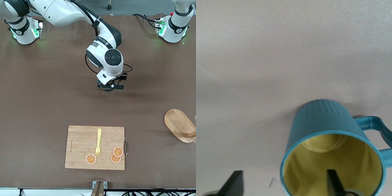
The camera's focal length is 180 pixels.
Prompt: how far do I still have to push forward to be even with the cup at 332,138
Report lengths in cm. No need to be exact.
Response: ~6 centimetres

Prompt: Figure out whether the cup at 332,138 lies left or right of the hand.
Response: right

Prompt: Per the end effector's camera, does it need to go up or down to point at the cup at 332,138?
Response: up

